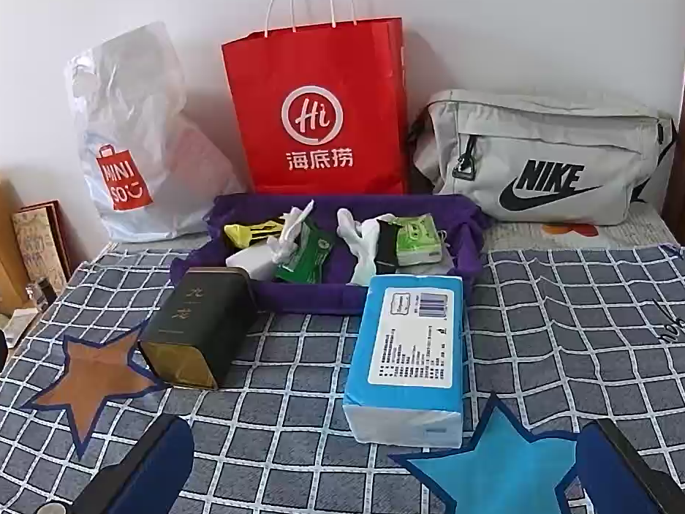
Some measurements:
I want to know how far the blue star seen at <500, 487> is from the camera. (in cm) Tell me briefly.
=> Around 30.9 centimetres.
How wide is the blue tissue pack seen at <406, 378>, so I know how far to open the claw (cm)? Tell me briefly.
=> About 8.7 centimetres, judging by the image.
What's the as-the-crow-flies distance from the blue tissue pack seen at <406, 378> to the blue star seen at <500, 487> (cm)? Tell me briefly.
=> 11.1 centimetres or so.
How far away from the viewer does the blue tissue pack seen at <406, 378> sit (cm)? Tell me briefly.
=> It's roughly 33.5 centimetres from the lens.
